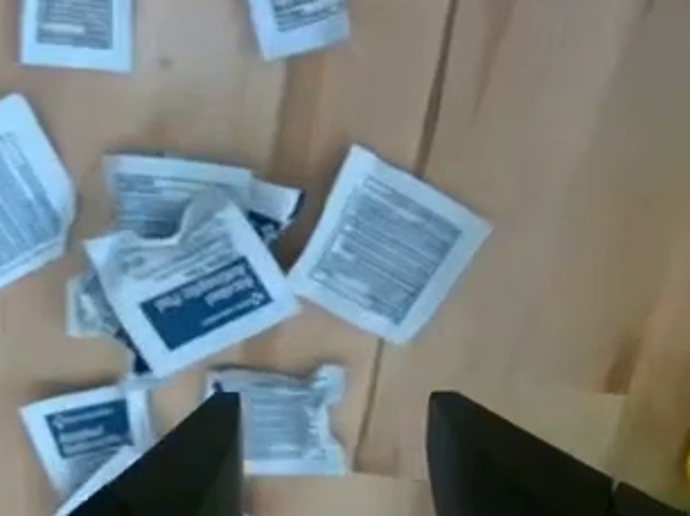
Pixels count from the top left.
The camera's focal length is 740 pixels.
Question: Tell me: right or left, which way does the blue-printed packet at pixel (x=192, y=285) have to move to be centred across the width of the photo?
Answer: right

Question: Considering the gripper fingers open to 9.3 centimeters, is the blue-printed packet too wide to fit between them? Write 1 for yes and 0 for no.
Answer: 0

